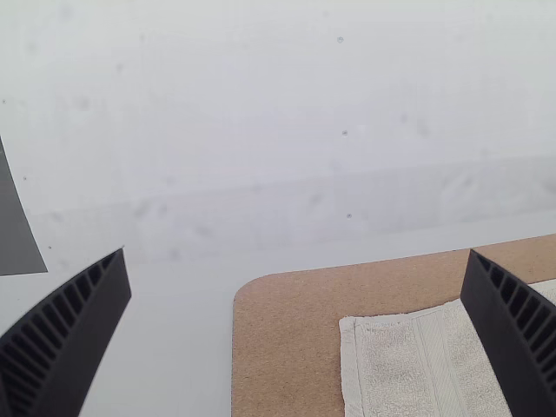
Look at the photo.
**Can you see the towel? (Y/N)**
Y

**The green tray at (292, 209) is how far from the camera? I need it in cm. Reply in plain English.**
I'd need a view that shows the green tray, and this one doesn't.

